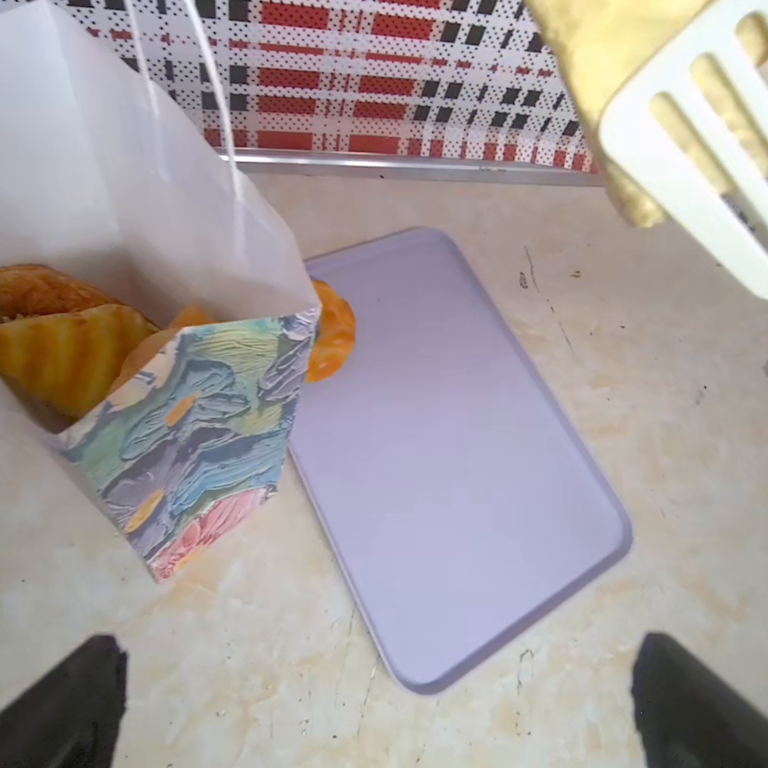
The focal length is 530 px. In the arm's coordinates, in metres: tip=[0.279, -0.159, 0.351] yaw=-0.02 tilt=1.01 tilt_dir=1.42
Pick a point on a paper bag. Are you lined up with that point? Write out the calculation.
Paper bag: at (185, 425)
Going straight down, the gripper lands at: (281, 695)
Error right in the image ≈ -0.064 m
Error up in the image ≈ 0.105 m
Image right, in the arm's axes = (cos(yaw), sin(yaw)) = (cos(-0.02), sin(-0.02)) = (1.000, -0.020)
Image up, in the arm's axes = (-sin(yaw), cos(yaw)) = (0.020, 1.000)
Move = error right · image right + error up · image up = -0.064 · (1.000, -0.020) + 0.105 · (0.020, 1.000) = (-0.062, 0.106) m
Target = tip + move = (0.279, -0.159) + (-0.062, 0.106) = (0.217, -0.053) m
Distance to move = √((-0.062)² + 0.106²) = 0.123 m
Lined up (within 0.02 m)? 0.123 ≥ 0.02, so no
